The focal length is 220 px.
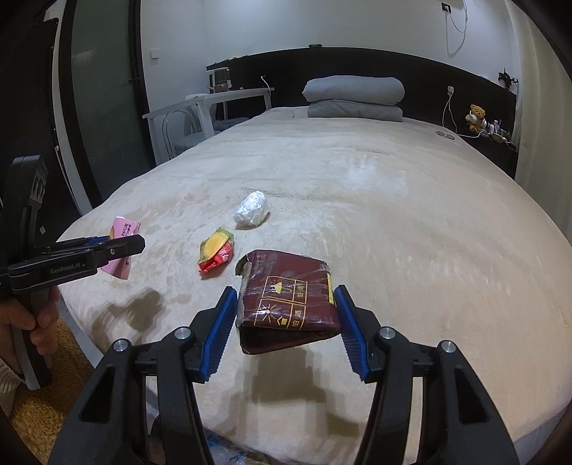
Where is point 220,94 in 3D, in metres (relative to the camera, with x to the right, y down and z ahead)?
(-0.365, -0.836, 1.052)

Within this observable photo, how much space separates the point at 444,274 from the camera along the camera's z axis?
231 mm

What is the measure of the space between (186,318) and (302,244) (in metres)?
0.169

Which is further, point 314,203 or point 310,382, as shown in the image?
point 314,203

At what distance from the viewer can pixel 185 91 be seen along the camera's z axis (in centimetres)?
153.8

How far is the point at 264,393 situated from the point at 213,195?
0.361 meters

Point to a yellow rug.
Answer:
[42,411]

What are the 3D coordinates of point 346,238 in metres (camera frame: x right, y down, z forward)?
(0.084, 0.001, 0.283)

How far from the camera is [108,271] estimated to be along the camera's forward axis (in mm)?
165

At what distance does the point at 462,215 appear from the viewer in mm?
323

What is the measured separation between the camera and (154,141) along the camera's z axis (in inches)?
48.94

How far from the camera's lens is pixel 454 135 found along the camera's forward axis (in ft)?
3.480

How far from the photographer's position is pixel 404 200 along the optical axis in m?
0.360

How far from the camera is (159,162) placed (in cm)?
136.2

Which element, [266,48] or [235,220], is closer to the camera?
[235,220]

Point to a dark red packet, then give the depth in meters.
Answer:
[286, 300], 0.106 meters

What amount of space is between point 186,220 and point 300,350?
0.298 m

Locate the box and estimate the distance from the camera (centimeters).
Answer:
(124, 229), 18.1 centimeters

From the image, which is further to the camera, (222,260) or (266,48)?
(266,48)

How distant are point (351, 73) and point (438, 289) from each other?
185.0cm

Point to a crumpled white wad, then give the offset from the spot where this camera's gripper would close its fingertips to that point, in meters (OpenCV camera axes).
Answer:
(251, 214), offset (-0.048, -0.071, 0.190)
